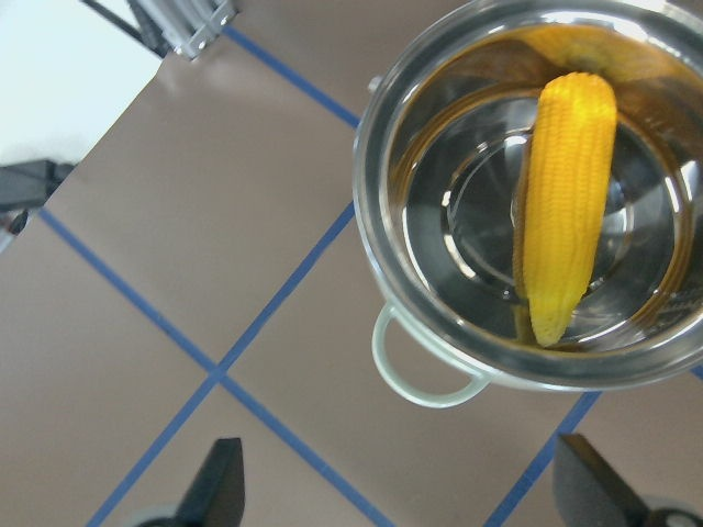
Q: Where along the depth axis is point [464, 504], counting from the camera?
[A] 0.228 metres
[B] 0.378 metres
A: [B]
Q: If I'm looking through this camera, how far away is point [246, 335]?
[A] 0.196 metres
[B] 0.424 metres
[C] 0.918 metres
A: [B]
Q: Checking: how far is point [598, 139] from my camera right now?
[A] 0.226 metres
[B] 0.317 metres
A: [B]
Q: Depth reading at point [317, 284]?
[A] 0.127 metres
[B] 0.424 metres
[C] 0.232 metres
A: [B]
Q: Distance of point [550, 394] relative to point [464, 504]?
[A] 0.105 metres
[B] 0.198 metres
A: [A]
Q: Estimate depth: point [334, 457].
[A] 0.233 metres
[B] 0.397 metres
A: [B]
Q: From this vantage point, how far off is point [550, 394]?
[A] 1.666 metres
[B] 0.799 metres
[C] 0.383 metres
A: [C]
